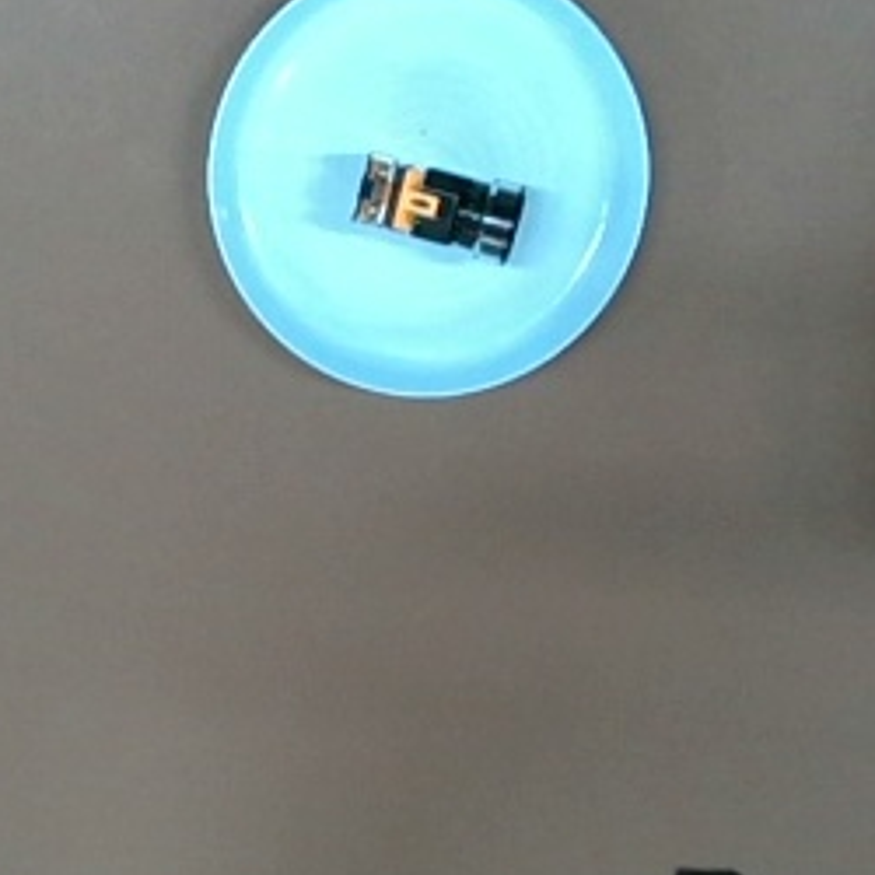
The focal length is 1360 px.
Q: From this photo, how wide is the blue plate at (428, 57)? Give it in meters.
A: The true width of the blue plate at (428, 57) is 0.186 meters.
